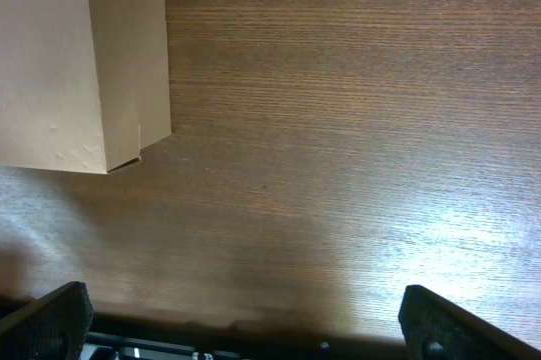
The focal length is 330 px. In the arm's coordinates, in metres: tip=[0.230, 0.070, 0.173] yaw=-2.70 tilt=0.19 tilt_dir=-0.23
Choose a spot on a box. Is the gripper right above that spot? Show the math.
Box: pixel (50, 73)
Going straight down, the gripper lands at: (280, 153)
Error right in the picture ~ -0.116 m
Error up in the picture ~ 0.063 m
Picture right, in the arm's axes = (cos(yaw), sin(yaw)) = (cos(-2.70), sin(-2.70)) = (-0.904, -0.427)
Picture up, in the arm's axes = (-sin(yaw), cos(yaw)) = (0.427, -0.904)
Move = error right * picture right + error up * picture up = -0.116 * (-0.904, -0.427) + 0.063 * (0.427, -0.904) = (0.132, -0.007) m
Target = tip + move = (0.230, 0.070) + (0.132, -0.007) = (0.362, 0.063) m
Length of the move = sqrt(0.132**2 + (-0.007)**2) = 0.132 m
Lined up (within 0.02 m)? 0.132 >= 0.02, so no
